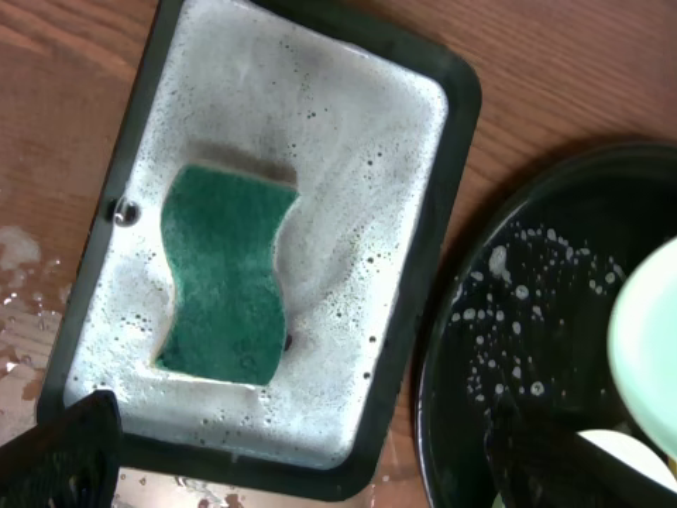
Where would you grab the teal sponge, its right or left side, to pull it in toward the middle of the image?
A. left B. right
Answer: B. right
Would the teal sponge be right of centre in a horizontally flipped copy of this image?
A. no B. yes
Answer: B. yes
